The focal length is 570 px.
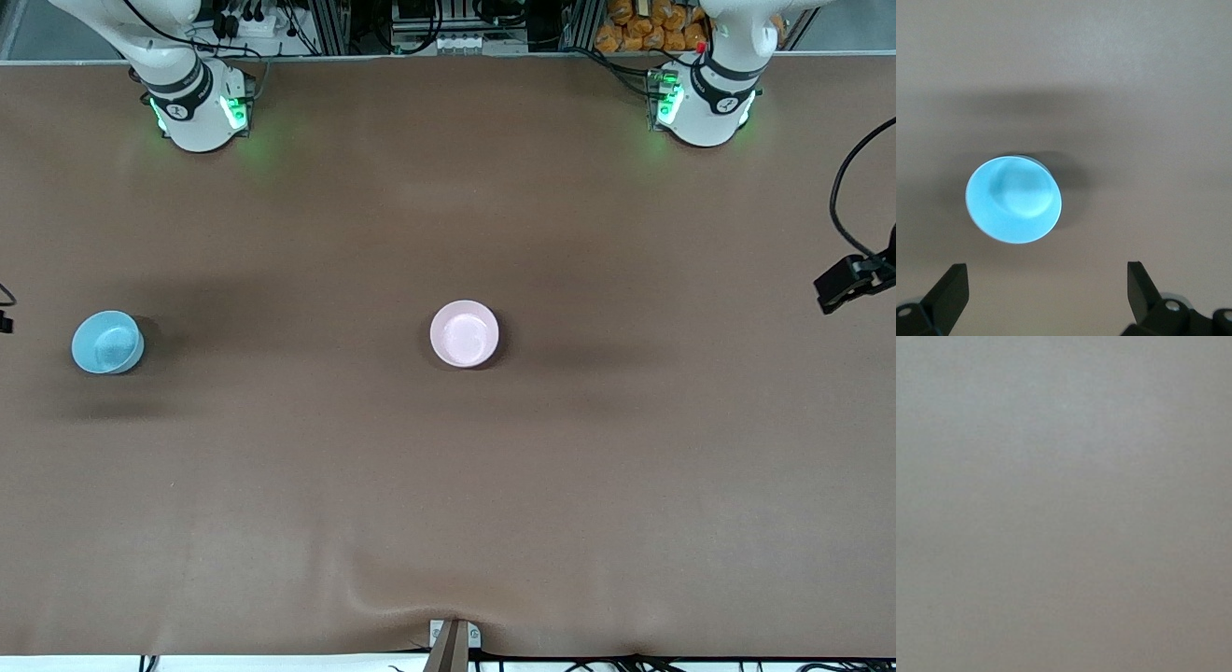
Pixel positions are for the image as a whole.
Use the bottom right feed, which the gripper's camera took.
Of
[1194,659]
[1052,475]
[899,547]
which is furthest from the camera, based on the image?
[899,547]

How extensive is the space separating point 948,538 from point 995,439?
0.115 m

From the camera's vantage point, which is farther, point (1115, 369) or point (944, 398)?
point (944, 398)

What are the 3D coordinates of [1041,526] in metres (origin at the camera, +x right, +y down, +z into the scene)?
(-0.022, 0.024, 0.603)

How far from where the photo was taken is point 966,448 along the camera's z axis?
623 mm

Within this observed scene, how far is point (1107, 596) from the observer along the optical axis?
585 millimetres

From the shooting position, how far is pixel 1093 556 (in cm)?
58.8

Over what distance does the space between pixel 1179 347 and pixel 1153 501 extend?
153 mm

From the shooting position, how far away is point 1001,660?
2.034 ft

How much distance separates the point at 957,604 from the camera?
63.2 centimetres

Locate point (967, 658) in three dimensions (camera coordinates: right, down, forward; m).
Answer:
(-0.101, 0.165, 0.631)

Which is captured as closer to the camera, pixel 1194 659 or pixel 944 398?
pixel 1194 659

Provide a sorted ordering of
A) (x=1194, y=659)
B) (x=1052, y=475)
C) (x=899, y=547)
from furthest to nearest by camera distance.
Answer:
(x=899, y=547) > (x=1052, y=475) > (x=1194, y=659)

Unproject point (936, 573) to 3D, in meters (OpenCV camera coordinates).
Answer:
(-0.131, 0.075, 0.637)

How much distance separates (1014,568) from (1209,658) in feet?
0.726

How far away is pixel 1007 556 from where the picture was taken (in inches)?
24.18

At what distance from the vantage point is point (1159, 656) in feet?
1.874

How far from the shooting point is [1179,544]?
1.844 ft

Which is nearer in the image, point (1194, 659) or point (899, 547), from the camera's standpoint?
point (1194, 659)

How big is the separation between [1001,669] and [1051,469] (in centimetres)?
21.9

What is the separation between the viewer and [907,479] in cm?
64.3

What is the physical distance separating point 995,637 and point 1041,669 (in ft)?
0.194

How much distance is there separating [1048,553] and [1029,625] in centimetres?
7.9
